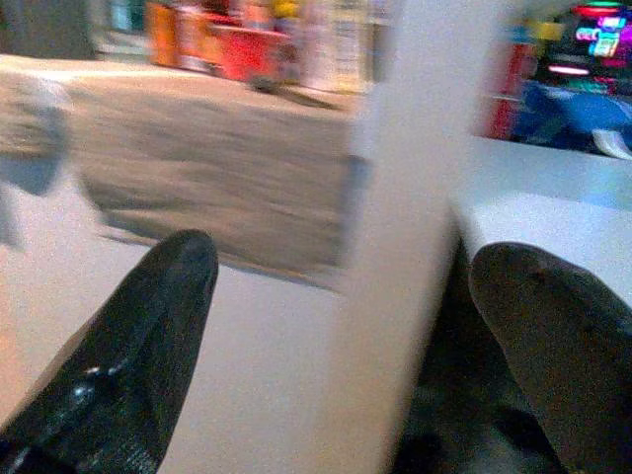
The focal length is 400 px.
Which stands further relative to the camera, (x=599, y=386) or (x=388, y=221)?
(x=388, y=221)

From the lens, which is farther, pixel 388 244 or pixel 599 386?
pixel 388 244

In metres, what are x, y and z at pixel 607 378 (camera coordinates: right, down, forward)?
(0.046, 0.023, 0.062)

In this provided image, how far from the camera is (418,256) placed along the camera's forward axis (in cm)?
41.7

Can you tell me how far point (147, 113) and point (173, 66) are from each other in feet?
1.677

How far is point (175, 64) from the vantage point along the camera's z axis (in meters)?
0.864

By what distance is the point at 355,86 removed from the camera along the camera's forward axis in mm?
712

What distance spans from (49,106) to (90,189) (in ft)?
0.338

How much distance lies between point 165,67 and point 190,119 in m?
0.554

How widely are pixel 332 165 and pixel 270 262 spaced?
142 mm

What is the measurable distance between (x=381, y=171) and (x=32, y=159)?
434 mm

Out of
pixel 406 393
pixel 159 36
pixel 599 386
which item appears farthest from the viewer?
pixel 159 36

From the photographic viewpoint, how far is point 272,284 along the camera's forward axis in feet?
1.591

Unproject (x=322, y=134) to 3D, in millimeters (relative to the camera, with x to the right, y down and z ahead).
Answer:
(7, -97, 390)

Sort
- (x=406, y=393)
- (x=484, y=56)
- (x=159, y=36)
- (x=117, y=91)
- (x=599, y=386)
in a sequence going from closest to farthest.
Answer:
(x=599, y=386) < (x=484, y=56) < (x=117, y=91) < (x=406, y=393) < (x=159, y=36)

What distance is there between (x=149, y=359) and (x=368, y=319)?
0.417m

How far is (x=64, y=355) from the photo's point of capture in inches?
2.28

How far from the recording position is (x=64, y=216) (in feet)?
1.755

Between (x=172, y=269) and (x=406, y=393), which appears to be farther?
(x=406, y=393)

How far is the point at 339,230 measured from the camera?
42.6cm

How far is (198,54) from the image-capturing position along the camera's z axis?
33.00 inches

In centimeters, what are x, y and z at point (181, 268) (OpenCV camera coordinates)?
(-2.6, 0.7, 7.8)

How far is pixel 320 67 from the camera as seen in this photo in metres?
0.710
